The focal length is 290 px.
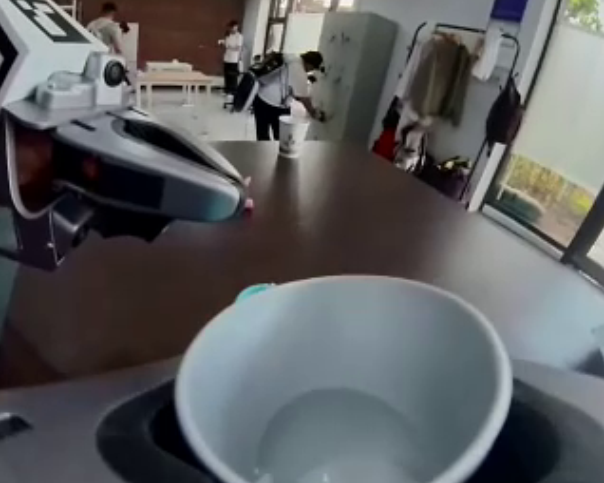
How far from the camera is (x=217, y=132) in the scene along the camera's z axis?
3.80 m

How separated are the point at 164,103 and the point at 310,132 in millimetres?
3037

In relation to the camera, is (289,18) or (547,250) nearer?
(547,250)

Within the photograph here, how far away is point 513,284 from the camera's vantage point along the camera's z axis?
38.5 cm

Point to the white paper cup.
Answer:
[342,390]

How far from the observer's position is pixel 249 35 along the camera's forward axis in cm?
538.1

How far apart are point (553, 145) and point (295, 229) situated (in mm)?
2569

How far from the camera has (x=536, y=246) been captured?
2.05 metres

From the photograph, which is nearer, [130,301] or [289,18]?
[130,301]

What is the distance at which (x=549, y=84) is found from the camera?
1.61m

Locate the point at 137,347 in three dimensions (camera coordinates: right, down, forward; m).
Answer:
(-0.152, 0.098, 0.247)

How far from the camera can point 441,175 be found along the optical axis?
2177 millimetres

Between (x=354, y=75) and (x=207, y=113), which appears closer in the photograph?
(x=354, y=75)

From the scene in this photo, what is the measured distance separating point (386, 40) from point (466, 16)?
3.041 feet

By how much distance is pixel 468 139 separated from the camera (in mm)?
2086

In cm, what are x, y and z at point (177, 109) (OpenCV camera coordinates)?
(-219.4, -220.5, 450.4)

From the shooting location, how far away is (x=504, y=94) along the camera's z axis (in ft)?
5.01

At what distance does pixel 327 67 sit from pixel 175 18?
4642 mm
